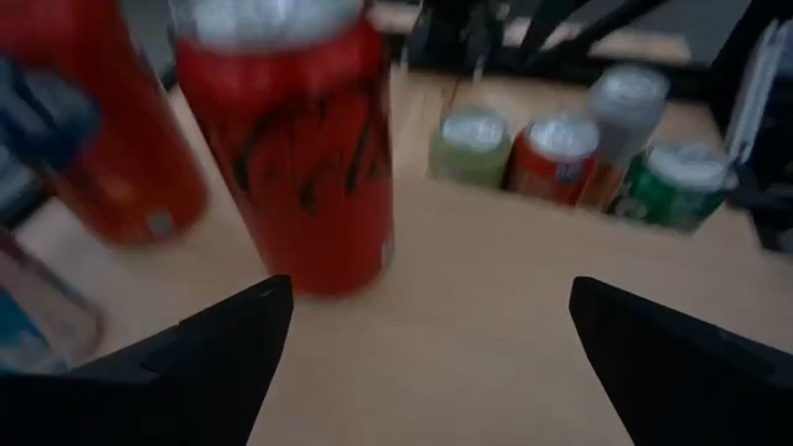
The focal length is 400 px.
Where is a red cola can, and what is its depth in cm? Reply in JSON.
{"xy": [281, 63], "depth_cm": 11.0}
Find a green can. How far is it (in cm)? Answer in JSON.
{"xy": [678, 177], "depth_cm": 27.3}
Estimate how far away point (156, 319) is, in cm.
18.0
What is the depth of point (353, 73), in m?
0.117
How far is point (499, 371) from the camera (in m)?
0.165
